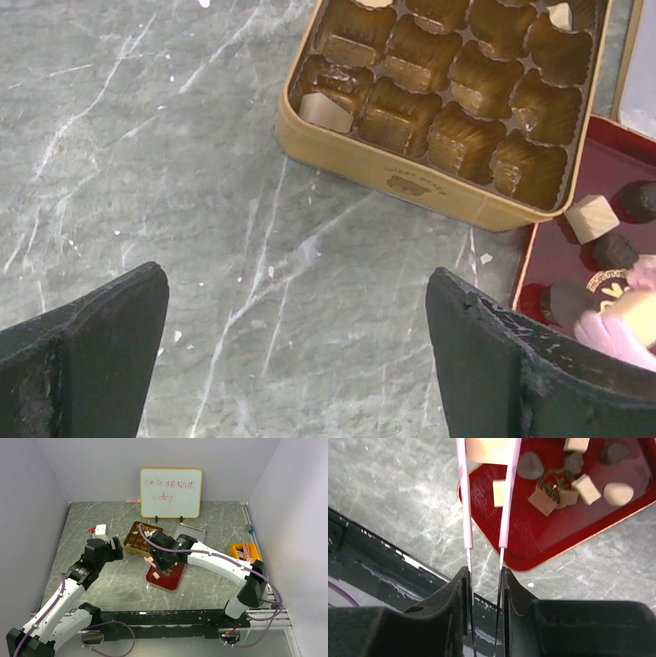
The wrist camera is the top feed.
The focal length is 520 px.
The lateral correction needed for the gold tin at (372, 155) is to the right.
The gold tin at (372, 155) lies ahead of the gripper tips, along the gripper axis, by 13 centimeters.
